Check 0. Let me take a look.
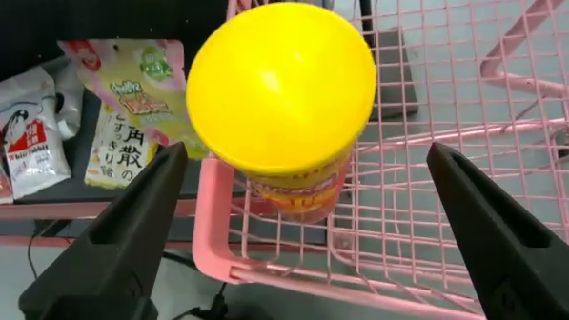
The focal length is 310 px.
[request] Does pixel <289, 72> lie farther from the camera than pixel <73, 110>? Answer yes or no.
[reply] no
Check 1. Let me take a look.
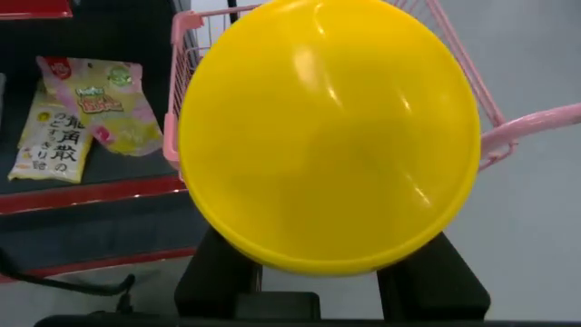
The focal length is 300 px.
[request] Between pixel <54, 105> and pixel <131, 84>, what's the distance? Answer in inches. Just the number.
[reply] 11.2
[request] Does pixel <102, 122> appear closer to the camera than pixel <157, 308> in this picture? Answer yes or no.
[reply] yes
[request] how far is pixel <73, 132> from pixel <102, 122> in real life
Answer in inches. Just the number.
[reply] 4.7
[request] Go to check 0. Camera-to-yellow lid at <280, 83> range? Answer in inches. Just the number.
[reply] 4.2
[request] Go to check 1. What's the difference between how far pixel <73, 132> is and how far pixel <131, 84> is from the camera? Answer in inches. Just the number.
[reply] 4.9
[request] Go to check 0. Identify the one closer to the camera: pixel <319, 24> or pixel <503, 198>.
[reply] pixel <503, 198>
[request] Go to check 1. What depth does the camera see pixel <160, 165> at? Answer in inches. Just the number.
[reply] 24.6
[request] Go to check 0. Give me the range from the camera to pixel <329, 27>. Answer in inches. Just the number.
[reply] 4.6
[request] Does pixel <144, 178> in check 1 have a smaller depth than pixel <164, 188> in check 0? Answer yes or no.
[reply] no
